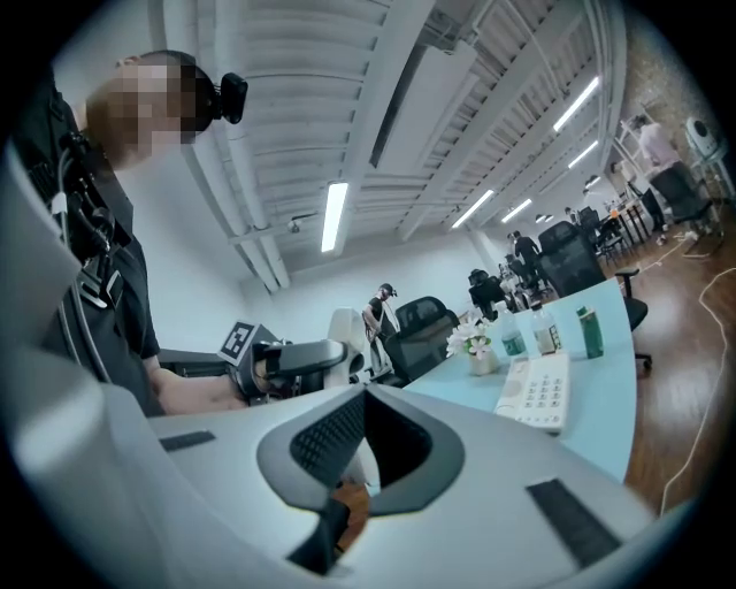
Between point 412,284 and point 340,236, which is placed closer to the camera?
point 340,236

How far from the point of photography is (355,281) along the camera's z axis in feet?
10.821

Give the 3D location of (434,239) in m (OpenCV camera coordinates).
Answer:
(1.600, -1.302, 4.015)

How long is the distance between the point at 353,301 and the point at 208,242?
7.947 feet

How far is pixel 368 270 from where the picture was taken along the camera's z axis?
3.413 m

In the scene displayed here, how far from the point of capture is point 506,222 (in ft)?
14.825

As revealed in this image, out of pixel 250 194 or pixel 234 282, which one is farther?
pixel 234 282

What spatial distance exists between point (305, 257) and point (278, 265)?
0.891 metres

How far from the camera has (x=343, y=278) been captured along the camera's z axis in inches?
128.38

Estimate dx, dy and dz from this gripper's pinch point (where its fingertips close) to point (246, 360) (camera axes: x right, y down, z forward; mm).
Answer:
(-140, 28, 70)

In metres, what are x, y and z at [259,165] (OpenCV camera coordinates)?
(-1.155, -1.354, 1.417)

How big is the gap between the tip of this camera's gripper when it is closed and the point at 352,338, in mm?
96

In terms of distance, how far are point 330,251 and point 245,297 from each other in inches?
70.14

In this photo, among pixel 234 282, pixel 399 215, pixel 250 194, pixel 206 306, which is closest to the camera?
pixel 250 194

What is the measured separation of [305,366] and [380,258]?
3484 millimetres

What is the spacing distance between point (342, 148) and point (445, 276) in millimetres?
3178

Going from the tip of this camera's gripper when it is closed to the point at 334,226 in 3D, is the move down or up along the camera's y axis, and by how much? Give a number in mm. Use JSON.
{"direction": "up", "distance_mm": 889}

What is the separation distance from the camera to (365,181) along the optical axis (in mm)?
2252

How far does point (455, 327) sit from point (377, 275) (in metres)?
2.522

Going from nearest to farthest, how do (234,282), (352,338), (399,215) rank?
(352,338), (234,282), (399,215)

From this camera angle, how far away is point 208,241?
5.509 ft

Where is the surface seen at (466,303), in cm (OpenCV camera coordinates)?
(220.0, 22.7, 362.5)

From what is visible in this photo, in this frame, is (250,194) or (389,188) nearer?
(250,194)

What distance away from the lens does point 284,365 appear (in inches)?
6.80

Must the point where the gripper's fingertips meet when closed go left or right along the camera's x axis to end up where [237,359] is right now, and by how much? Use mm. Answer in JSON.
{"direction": "left", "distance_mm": 152}

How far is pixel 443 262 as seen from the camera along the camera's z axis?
3.844 meters

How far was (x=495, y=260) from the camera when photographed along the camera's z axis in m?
4.049
